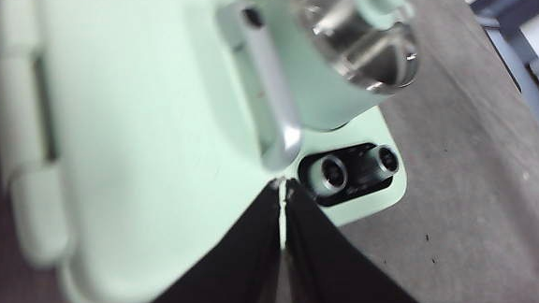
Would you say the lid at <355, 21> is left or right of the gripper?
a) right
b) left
a
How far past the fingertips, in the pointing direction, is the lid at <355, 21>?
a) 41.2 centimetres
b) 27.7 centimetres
b
